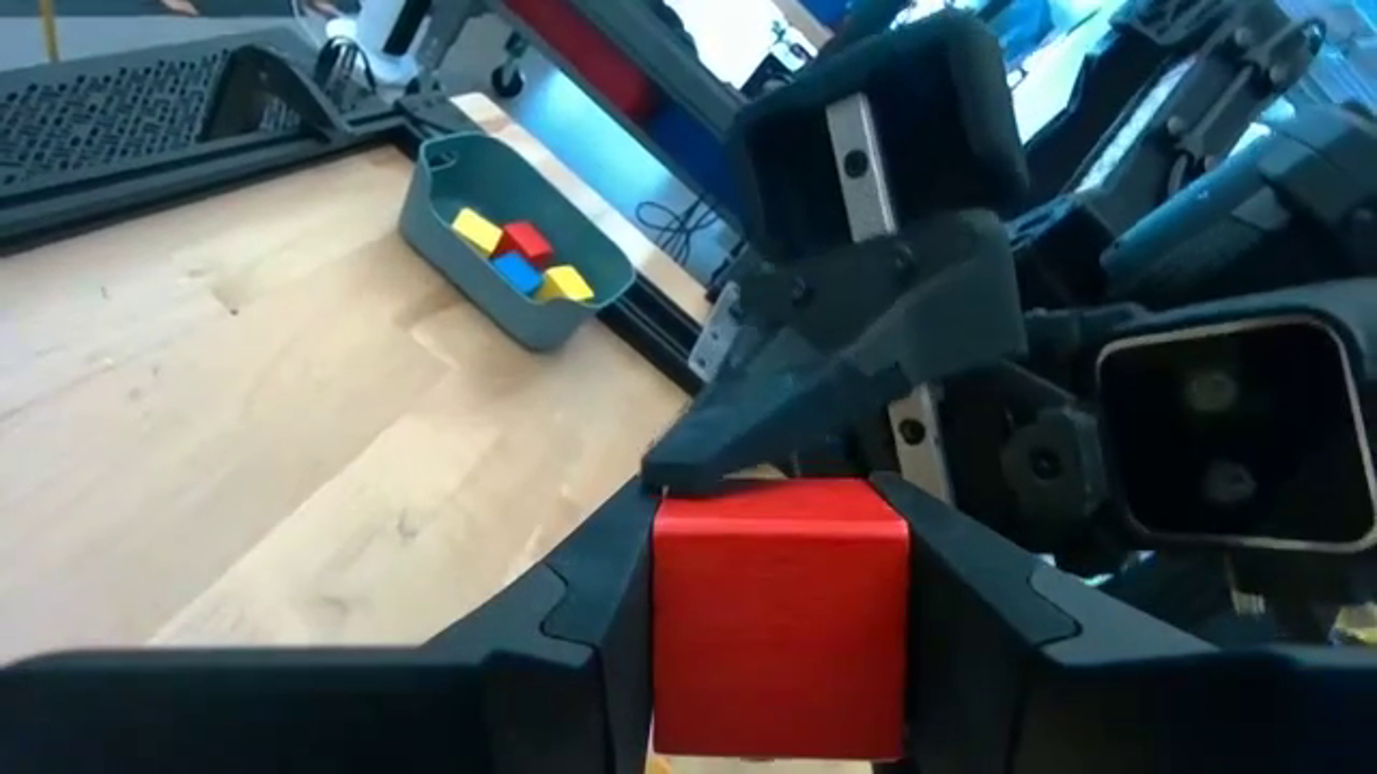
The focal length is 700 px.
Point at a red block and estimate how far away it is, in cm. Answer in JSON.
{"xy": [782, 555], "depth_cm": 7.8}
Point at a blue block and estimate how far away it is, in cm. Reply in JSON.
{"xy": [519, 271], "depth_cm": 47.3}
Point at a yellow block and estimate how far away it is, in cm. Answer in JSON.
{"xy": [470, 224], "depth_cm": 46.6}
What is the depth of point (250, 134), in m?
0.403
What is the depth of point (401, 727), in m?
0.035
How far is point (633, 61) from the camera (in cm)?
202.4
